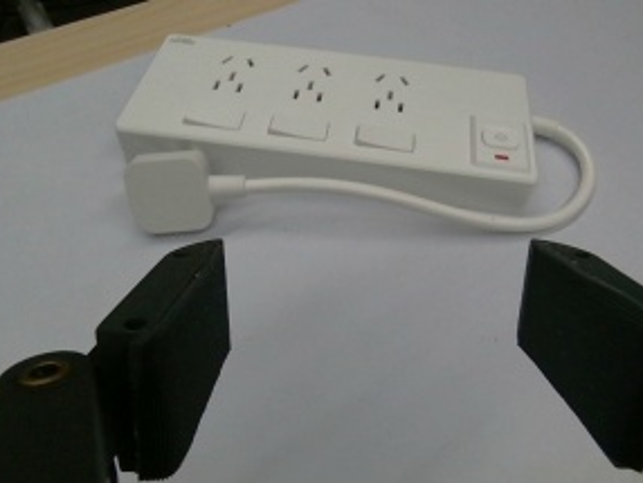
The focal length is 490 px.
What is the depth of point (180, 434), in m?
0.08
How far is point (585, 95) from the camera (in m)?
0.31
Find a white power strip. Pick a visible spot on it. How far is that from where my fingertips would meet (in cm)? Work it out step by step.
Where the fingertips would meet: at (385, 302), depth: about 11.4 cm
White power strip: at (412, 129), depth: about 25.2 cm
Ahead = object depth - fingertip depth = 25.2 - 11.4 = 13.8 cm
Right of the fingertips: about 2.6 cm
Down from the fingertips: about -8.0 cm
Straight-line distance = sqrt(ahead^2 + right^2 + down^2) = sqrt(13.8^2 + 2.6^2 + (-8.0)^2) = 16.2 cm
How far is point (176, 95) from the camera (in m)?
0.26
